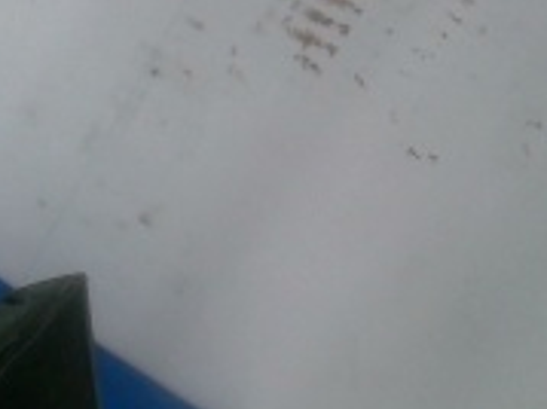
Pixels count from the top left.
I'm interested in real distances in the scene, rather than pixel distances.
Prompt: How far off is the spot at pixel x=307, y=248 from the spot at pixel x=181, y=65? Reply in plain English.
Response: approx 11.5 centimetres

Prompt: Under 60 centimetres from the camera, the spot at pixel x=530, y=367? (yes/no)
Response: Yes.

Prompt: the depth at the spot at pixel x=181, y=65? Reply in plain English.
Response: The camera is 35.0 centimetres from the spot at pixel x=181, y=65.

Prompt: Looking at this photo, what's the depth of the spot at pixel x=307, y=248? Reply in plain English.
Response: Close to 35.9 centimetres.

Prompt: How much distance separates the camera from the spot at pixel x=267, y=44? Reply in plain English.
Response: It's about 34.6 centimetres away.

